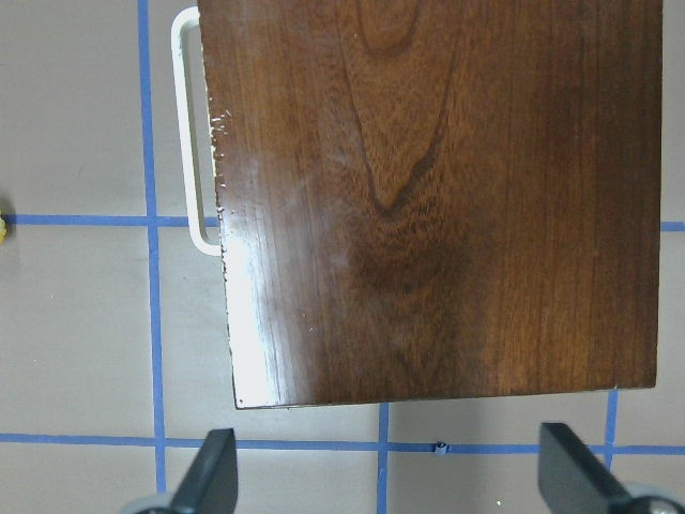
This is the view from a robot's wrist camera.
please estimate depth for pixel (28,336)
(Unit: cm) -> The depth is 52.3 centimetres.
How far is pixel (276,375) away from pixel (420,495) in cm? -> roughly 32.4 centimetres
Estimate how far from the lens pixel (276,375) is. (Unit: cm) -> It's about 30.2 centimetres away.
pixel (405,223) further than 20 centimetres from cam
Yes or no? -> yes
Report the depth value at pixel (420,495). (Unit: cm) -> 53.8 centimetres from the camera.
i need the depth for pixel (343,87)
(Unit: cm) -> About 27.9 centimetres.
For this image, determine the depth of pixel (289,251). (Unit: cm) -> Its depth is about 29.2 centimetres.
What depth would a depth sensor at the camera report for pixel (284,187) in cm? -> Approximately 28.7 centimetres.
